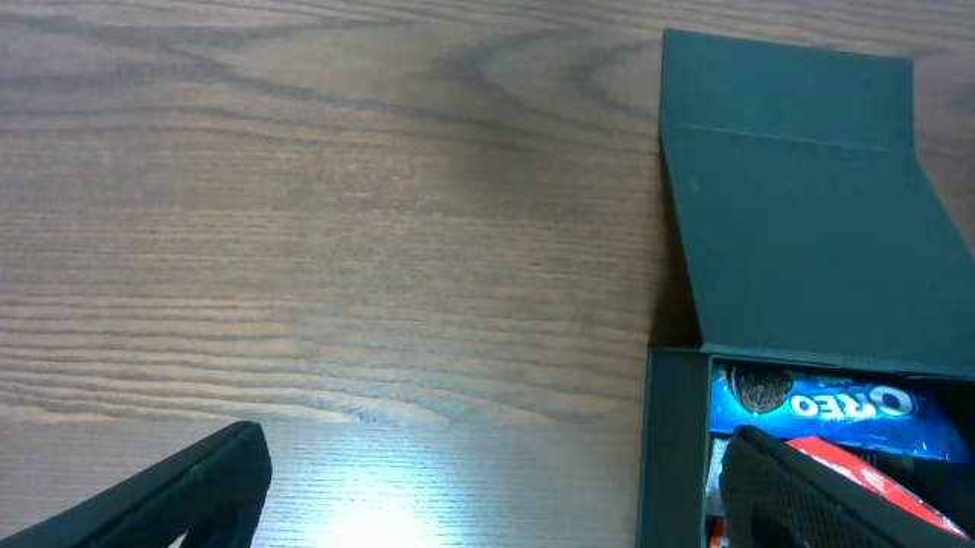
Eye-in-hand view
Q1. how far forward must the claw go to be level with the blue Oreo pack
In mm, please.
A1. Roughly 164 millimetres

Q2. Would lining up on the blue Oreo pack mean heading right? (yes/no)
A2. Yes

